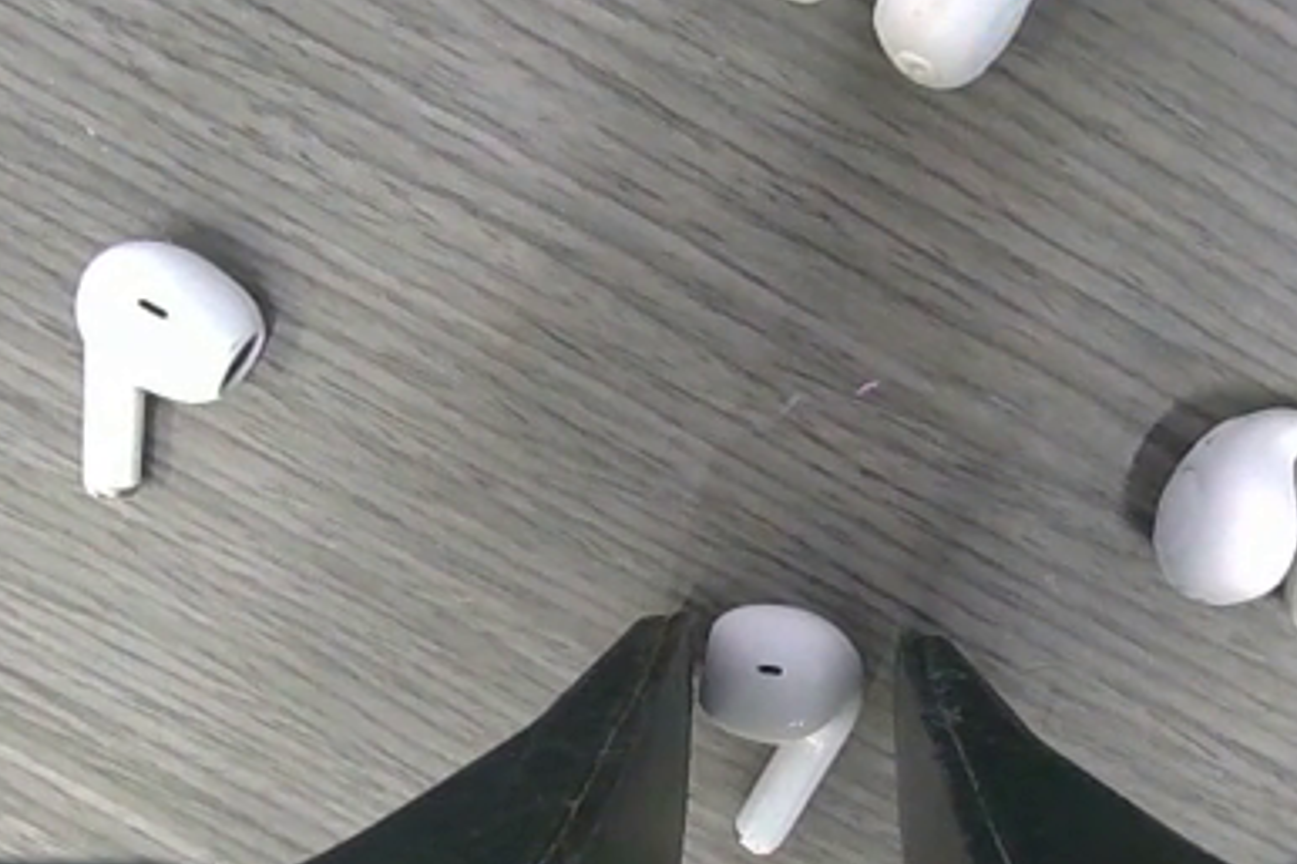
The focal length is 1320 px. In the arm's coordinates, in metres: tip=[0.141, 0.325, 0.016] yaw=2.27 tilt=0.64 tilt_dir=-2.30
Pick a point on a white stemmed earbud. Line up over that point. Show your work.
White stemmed earbud: at (777, 680)
Where the gripper would land: (787, 674)
Gap right in the picture ~ -0.001 m
Gap up in the picture ~ 0.001 m
Picture right, in the arm's axes = (cos(yaw), sin(yaw)) = (cos(2.27), sin(2.27)) = (-0.644, 0.765)
Picture up, in the arm's axes = (-sin(yaw), cos(yaw)) = (-0.765, -0.644)
Move = gap right * picture right + gap up * picture up = -0.001 * (-0.644, 0.765) + 0.001 * (-0.765, -0.644) = (0.000, -0.001) m
Target = tip + move = (0.141, 0.325) + (0.000, -0.001) = (0.141, 0.324) m
Length of the move = sqrt(0.000**2 + (-0.001)**2) = 0.001 m
Lined up already (within 0.02 m)? 0.001 < 0.02, so yes
